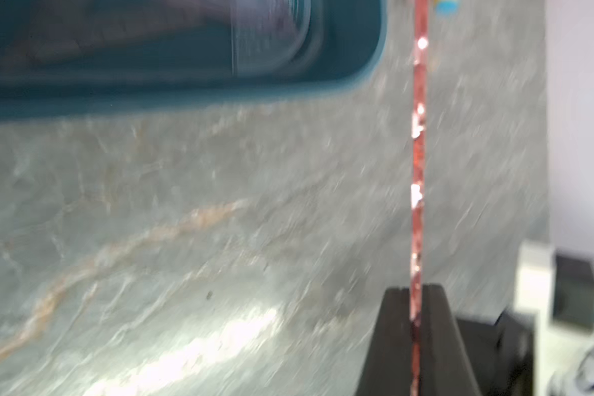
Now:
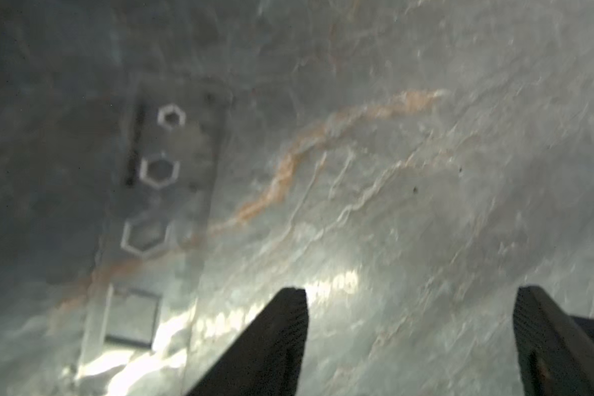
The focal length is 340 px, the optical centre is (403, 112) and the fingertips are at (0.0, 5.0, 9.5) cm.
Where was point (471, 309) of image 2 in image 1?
[280, 391]
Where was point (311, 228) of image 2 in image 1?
[76, 355]
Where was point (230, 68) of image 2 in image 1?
out of view
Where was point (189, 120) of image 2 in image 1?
out of view
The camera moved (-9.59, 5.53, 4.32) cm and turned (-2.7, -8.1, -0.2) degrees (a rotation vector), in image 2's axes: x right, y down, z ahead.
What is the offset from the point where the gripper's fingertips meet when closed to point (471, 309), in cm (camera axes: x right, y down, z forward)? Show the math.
In image 1: (280, 391)
Lens distortion: small
Corrected for the turn = (280, 391) rotated by (2.7, 8.1, 0.2) degrees = (334, 355)
Shift in x = 334 - 471 = -137 px
Pixels from centre = 334 - 403 = -69 px
Depth = (focal length · move right - pixels from centre · move ahead) / shift = (340 · (-9.59) - (-69) · 4.32) / (-137) = (-3260.6 - (-298.08)) / (-137) = -2962.52 / (-137) = 21.6 cm
Right of the camera ≈ 4.3 cm
Down from the camera ≈ 11.7 cm
Offset = (right, down, depth) - fingertips = (4.3, 11.7, 21.6) - (0.0, 5.0, 9.5) = (4.3, 6.7, 12.1) cm
Between the fingers? no
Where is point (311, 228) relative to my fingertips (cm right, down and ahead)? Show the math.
In image 1: (76, 355)
Lens distortion: small
Corrected for the turn = (76, 355) rotated by (2.7, 8.1, 0.2) degrees = (165, 306)
Shift in x = 165 - 311 = -146 px
Pixels from centre = 165 - 403 = -238 px
Depth = (focal length · move right - pixels from centre · move ahead) / shift = (340 · (-9.59) - (-238) · 4.32) / (-146) = (-3260.6 - (-1028.16)) / (-146) = -2232.44 / (-146) = 15.3 cm
Right of the camera ≈ -4.1 cm
Down from the camera ≈ 4.9 cm
Offset = (right, down, depth) - fingertips = (-4.1, 4.9, 15.3) - (0.0, 5.0, 9.5) = (-4.1, -0.1, 5.8) cm
Between the fingers? no
